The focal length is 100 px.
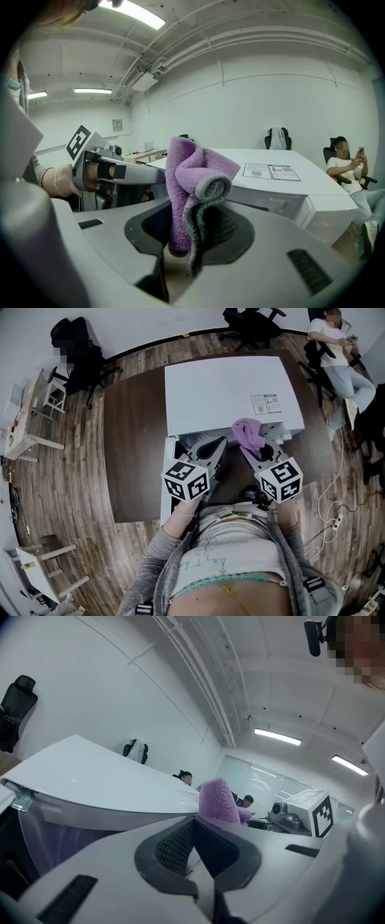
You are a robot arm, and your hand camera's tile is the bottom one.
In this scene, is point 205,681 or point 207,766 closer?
point 205,681

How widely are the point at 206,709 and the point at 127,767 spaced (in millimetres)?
2974

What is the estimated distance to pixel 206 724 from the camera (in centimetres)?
281.0

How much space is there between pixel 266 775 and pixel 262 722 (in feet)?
5.73

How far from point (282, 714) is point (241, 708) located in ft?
4.17

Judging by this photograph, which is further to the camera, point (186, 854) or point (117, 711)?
point (117, 711)

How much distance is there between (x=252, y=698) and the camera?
7.717ft

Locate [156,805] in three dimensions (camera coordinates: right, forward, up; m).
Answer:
(-0.047, 0.129, -0.046)

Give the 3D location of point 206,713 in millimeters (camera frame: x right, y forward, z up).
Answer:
(379, 2676, 1585)

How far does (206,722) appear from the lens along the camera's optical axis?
9.255 feet

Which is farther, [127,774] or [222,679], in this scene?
[222,679]

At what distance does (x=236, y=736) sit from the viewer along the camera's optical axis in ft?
12.11

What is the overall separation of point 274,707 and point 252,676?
1082 millimetres

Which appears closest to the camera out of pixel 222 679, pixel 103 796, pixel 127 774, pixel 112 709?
pixel 103 796

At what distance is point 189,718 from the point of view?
231.5 centimetres

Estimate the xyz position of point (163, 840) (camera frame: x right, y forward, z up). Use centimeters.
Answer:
(-2.0, 6.4, -5.0)

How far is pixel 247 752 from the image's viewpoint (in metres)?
3.46

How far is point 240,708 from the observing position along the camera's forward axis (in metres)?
2.83

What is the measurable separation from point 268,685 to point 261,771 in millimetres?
2527

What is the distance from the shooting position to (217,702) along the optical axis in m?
2.03

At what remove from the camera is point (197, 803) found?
0.24m

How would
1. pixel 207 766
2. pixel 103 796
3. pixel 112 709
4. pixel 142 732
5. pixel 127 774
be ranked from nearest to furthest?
1. pixel 103 796
2. pixel 127 774
3. pixel 112 709
4. pixel 142 732
5. pixel 207 766

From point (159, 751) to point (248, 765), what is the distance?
114.84 inches
